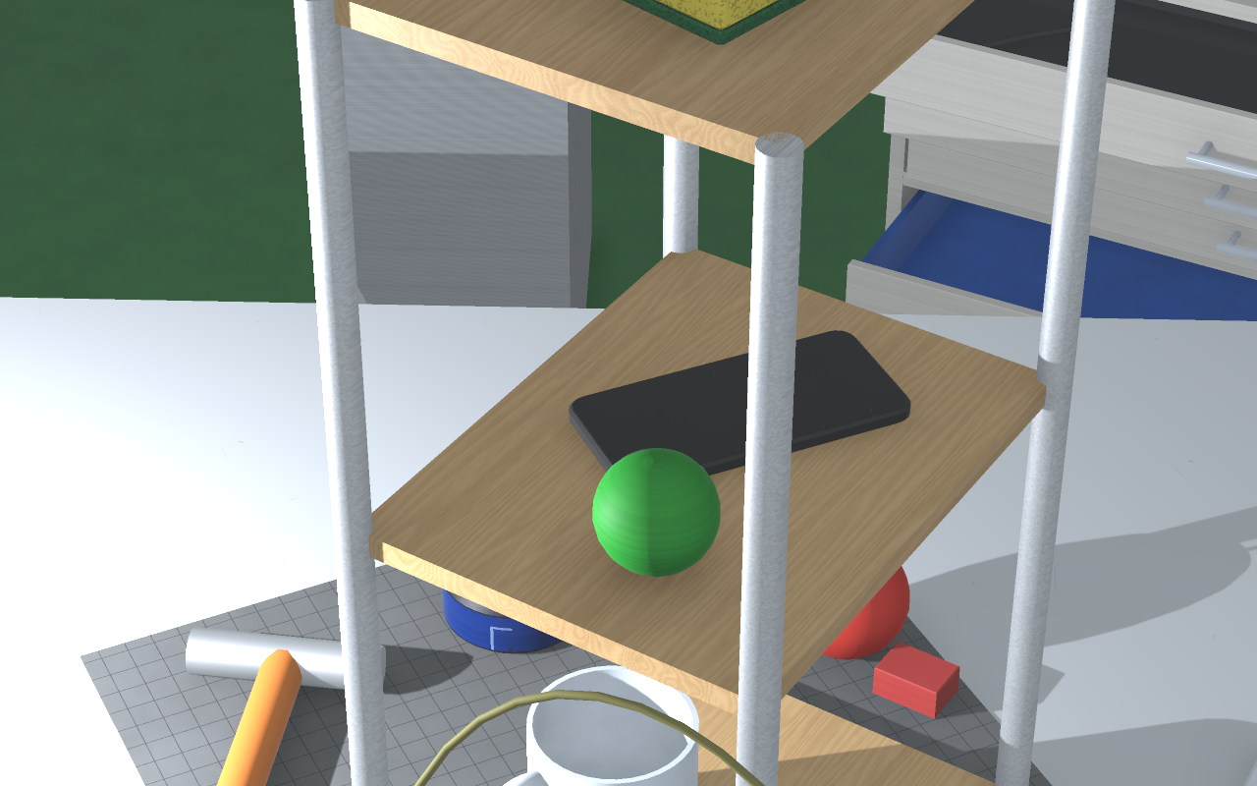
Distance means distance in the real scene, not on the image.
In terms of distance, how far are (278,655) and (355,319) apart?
44.6 centimetres

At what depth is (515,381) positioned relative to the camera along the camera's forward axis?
1.940 m

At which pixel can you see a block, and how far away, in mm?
(916, 680), 1677 mm

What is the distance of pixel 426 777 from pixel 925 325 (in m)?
0.812

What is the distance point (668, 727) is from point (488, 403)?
0.401 metres

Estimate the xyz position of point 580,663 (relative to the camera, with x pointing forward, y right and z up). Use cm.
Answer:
(171.8, -2.7, -15.5)

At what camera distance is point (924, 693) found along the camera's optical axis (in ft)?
5.490

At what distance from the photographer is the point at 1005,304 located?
2972 mm

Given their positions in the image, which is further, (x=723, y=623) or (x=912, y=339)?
(x=912, y=339)

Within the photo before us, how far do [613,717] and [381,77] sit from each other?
50.17 inches

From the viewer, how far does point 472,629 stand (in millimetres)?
1717

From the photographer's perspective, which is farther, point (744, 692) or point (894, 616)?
point (894, 616)

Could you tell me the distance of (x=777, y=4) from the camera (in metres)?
1.174

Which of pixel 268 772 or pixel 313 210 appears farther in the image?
pixel 268 772

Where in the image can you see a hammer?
(269,691)

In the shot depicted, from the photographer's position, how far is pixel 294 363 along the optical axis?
195.6 cm

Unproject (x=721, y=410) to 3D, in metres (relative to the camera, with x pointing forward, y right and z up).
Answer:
(1.417, 0.044, -0.008)

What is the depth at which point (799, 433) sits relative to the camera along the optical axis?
1.403 meters

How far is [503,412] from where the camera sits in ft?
4.691
